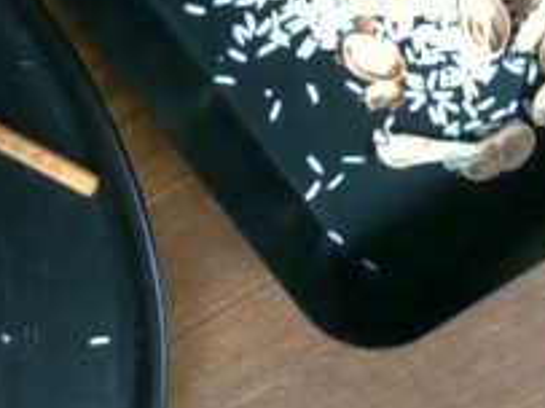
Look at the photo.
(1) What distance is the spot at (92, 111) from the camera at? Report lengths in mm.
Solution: 285
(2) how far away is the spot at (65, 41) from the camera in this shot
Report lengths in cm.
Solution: 28.4
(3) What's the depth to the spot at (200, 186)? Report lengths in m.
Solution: 0.293
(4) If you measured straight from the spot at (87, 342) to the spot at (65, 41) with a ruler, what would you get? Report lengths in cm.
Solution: 10.4
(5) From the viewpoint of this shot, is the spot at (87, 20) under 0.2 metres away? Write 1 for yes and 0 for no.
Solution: 0
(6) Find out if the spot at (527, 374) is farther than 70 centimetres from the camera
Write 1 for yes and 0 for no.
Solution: 0
